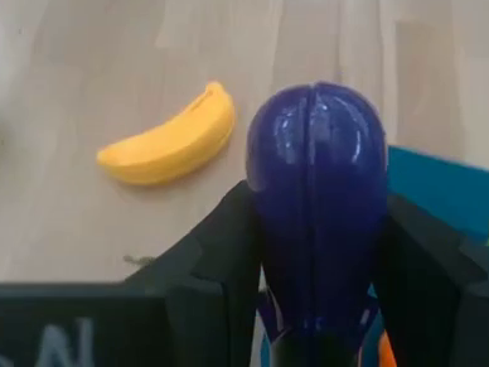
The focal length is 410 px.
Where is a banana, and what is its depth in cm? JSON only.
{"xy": [166, 151], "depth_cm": 25.3}
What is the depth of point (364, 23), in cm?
33.2
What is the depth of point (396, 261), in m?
0.078
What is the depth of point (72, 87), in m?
0.299
